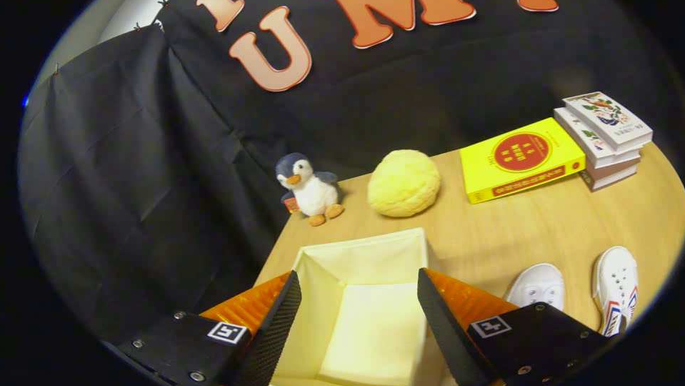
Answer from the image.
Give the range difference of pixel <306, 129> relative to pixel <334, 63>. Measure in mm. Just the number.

217

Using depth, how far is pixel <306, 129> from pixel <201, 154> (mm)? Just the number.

474

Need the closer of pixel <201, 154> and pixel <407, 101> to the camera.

pixel <407, 101>

